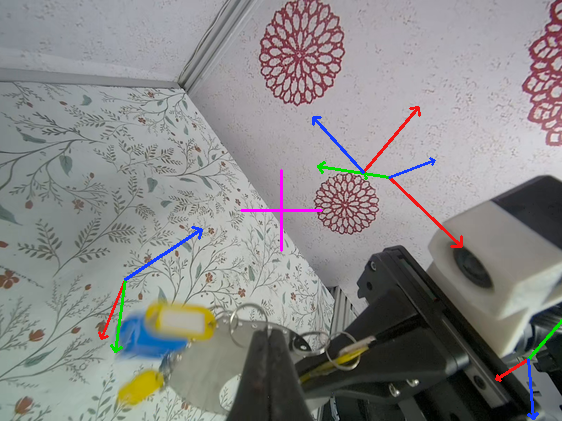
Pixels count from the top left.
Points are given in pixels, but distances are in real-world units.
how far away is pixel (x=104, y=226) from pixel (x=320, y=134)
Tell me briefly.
Best guess: 0.510 m.
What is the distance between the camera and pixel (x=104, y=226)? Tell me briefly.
About 0.316 m.
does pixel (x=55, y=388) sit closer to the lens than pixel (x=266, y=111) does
yep
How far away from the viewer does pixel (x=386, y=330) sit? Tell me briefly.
About 0.143 m.
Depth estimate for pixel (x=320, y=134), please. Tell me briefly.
About 0.626 m from the camera.
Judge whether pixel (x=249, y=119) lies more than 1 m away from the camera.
nope
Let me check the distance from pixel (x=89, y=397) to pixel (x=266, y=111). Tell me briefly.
About 0.619 m, straight-line.
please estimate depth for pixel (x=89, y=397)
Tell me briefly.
Pixel (x=89, y=397) sits about 0.232 m away.
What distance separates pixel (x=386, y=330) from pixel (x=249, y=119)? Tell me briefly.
Straight line: 0.629 m.
